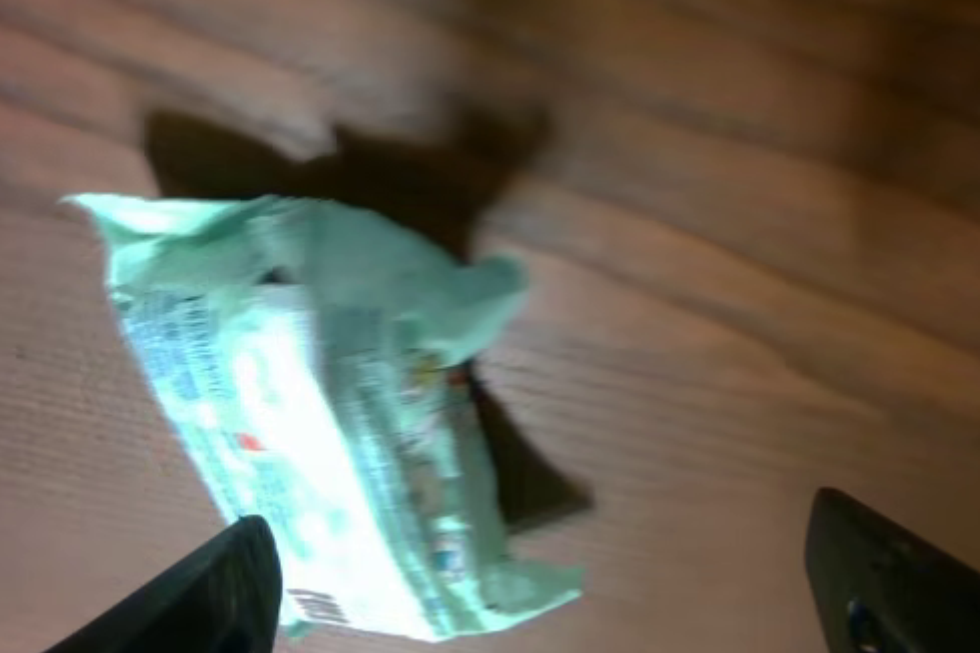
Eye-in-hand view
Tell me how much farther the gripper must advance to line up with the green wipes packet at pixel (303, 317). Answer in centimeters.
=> 2.3 centimeters.
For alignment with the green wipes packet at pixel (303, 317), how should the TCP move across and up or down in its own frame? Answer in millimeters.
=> 35 millimeters to the left, 28 millimeters up.
